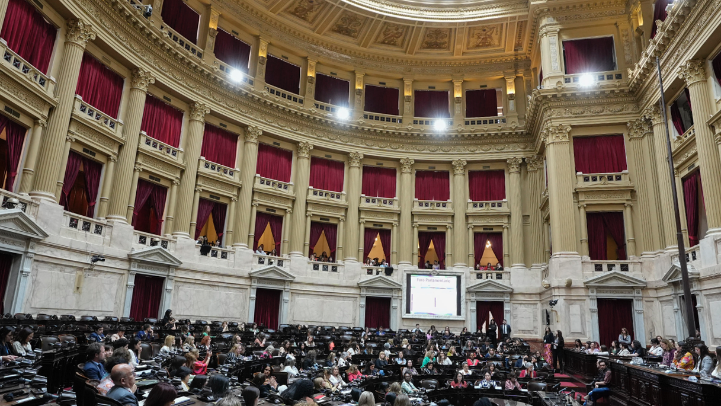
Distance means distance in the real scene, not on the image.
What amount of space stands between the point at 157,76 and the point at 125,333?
37.4 ft

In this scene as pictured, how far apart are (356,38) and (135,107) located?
13921mm

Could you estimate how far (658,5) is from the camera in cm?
2073

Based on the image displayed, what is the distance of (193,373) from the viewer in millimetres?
8056

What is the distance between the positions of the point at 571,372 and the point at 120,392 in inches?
626

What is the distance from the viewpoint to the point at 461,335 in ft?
72.6

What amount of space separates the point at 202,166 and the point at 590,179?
18.3 m

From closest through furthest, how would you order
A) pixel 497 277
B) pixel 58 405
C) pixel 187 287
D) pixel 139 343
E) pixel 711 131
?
pixel 58 405
pixel 139 343
pixel 711 131
pixel 187 287
pixel 497 277

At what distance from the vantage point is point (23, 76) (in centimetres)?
1455

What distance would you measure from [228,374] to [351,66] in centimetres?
2215

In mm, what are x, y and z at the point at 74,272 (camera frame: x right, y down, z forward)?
(-9608, 2329, 15976)

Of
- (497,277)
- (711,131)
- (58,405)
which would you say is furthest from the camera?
(497,277)

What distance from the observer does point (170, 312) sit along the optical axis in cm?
1825

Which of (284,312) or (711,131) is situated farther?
(284,312)

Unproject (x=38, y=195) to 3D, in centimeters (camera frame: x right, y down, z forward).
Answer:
(-1033, -23, 1519)

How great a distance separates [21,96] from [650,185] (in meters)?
24.3

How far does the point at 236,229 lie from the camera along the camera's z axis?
2330cm

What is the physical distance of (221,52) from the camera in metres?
24.0

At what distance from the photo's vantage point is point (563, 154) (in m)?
23.2

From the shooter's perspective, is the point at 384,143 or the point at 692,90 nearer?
the point at 692,90

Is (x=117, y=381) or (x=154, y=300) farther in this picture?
(x=154, y=300)

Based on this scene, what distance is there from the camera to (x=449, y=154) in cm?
2828

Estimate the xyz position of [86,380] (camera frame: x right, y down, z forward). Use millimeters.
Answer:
(-3611, 2330, 6268)
